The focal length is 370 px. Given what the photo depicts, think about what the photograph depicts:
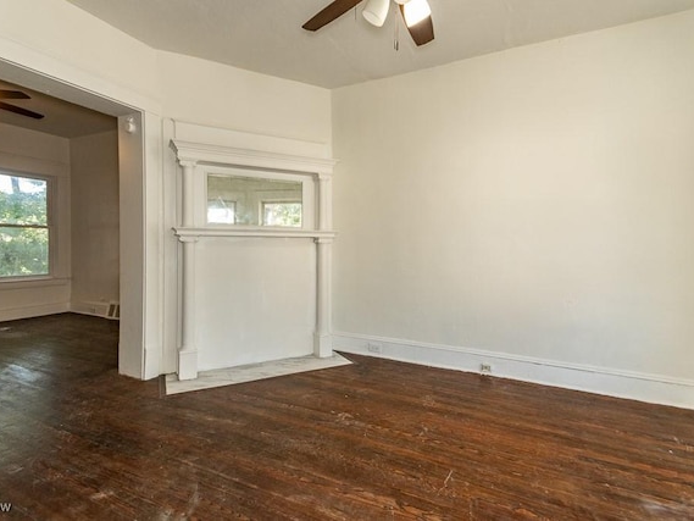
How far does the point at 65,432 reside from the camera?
2.30 meters

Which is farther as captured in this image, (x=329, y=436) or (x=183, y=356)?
(x=183, y=356)

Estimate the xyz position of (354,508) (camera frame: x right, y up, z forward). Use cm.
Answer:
(3, -113, 169)

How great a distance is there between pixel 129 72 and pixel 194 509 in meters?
3.25

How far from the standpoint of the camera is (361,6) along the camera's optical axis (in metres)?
2.65

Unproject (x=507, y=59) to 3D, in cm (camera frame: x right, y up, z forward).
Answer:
(145, 182, 339)

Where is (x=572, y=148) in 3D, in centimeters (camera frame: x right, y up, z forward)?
(190, 95, 318)

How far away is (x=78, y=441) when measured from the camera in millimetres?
2202

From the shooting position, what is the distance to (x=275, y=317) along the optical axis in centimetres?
386

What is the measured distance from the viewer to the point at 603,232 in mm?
3099

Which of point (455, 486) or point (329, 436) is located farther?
point (329, 436)

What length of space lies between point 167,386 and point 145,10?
2971 millimetres

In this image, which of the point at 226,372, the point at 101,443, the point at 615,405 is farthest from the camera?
the point at 226,372

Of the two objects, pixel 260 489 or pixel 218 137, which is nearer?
pixel 260 489

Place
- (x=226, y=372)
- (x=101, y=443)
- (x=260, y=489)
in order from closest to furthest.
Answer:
(x=260, y=489) < (x=101, y=443) < (x=226, y=372)

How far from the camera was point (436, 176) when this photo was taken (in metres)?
3.74

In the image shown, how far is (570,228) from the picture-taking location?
3203 mm

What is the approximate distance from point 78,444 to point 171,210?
1979mm

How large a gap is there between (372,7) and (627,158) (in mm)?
2410

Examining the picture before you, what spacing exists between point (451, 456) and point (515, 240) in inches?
80.8

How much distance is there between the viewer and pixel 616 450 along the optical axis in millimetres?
2243

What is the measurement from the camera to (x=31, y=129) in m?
5.83

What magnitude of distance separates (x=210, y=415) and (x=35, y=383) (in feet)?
5.92
